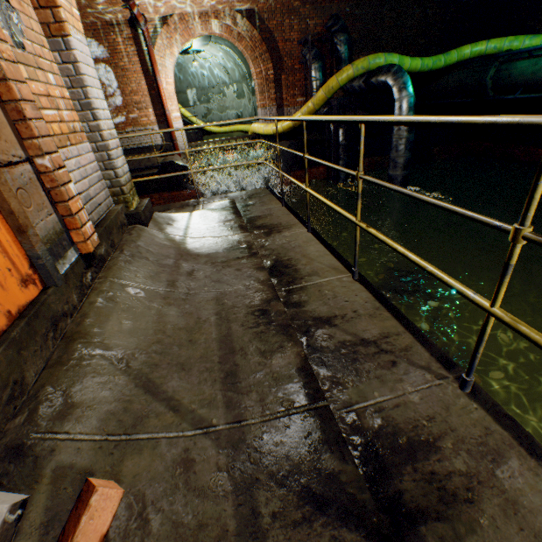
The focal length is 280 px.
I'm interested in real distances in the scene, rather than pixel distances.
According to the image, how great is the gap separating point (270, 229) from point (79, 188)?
7.23ft

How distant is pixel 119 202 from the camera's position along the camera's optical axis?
10.5 ft

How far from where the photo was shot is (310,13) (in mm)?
10414

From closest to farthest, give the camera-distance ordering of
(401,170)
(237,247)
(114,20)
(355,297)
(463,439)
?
1. (463,439)
2. (355,297)
3. (237,247)
4. (401,170)
5. (114,20)

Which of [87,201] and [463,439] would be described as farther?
[87,201]

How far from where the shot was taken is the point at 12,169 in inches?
60.4

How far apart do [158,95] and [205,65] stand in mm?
9081

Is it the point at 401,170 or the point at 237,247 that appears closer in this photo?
the point at 237,247

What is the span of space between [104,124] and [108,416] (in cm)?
286

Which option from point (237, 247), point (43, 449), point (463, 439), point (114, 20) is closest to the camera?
point (43, 449)

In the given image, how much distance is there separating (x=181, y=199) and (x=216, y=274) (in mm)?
8494

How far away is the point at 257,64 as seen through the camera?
1078cm

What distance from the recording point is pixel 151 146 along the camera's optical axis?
36.6ft

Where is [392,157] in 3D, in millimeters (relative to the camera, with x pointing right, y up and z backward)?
(3630, 3393, -8404)

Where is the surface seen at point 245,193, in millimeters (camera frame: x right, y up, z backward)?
(-526, 1602, -5797)

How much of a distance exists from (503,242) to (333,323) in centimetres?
1280

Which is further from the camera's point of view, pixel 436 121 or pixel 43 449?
pixel 436 121

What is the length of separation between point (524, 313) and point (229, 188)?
10754 millimetres

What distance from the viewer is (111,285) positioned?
2.11 metres

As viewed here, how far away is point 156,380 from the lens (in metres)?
1.52

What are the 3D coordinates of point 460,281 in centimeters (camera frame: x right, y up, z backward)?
(731, -41, -1082)

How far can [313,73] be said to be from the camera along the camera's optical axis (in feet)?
34.1

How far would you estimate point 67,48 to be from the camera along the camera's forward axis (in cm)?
251
